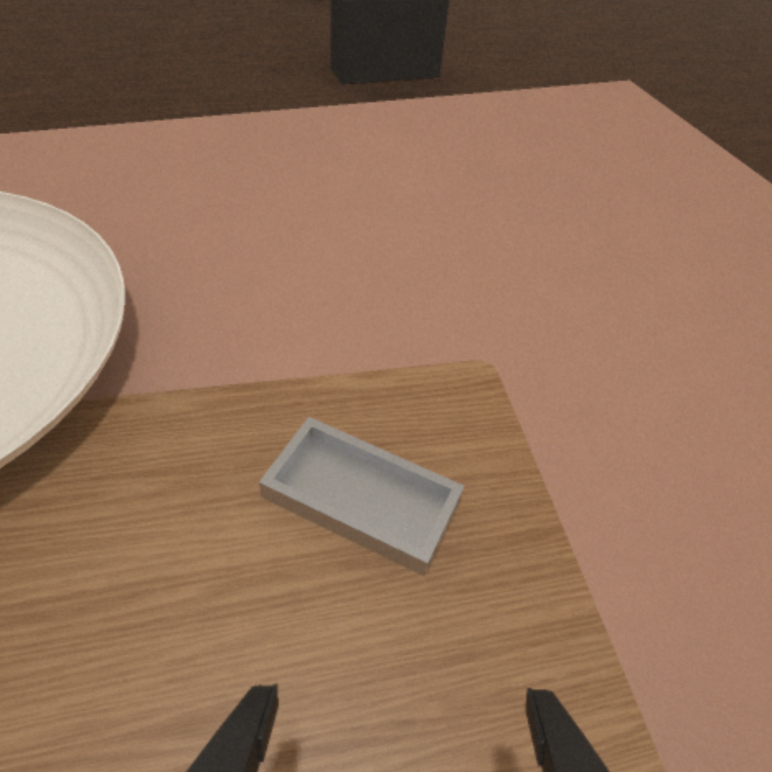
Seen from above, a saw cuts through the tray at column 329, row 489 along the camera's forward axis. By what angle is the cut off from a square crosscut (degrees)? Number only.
26
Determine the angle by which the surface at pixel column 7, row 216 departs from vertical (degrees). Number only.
47
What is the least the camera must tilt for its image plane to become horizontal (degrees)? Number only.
41
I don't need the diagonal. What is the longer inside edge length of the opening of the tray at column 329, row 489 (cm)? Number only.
7
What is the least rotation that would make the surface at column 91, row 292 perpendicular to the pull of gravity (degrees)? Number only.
31
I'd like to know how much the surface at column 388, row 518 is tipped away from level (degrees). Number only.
0
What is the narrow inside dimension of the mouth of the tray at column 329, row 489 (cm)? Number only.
3
